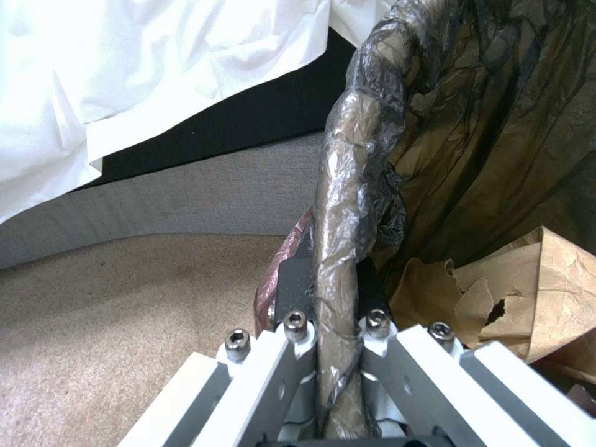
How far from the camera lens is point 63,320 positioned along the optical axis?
595 mm

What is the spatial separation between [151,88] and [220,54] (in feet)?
0.272

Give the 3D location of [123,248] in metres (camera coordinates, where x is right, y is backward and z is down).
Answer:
(-0.391, -0.679, 0.038)

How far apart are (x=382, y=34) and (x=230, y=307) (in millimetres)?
497

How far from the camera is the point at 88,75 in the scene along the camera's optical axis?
1.035ft

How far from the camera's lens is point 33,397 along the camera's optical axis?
1.690 ft

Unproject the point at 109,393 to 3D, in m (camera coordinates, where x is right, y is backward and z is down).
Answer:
(-0.316, -0.508, 0.211)

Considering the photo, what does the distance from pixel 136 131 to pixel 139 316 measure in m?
0.333

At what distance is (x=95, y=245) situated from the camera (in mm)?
692

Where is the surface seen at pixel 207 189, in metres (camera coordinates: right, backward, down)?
(-0.172, -0.581, -0.053)

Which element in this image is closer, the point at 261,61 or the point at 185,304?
the point at 261,61

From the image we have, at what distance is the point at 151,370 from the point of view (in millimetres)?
519

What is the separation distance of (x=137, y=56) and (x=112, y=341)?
1.375ft

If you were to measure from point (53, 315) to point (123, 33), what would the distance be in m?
0.518

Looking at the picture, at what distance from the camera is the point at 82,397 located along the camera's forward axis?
508 mm

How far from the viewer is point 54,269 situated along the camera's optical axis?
0.673 m

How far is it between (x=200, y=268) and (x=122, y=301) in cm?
16.0

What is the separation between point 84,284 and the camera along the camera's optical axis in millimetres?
641

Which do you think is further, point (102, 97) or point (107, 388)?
point (107, 388)

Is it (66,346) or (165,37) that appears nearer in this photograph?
(165,37)

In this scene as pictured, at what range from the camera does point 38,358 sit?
1.822 ft
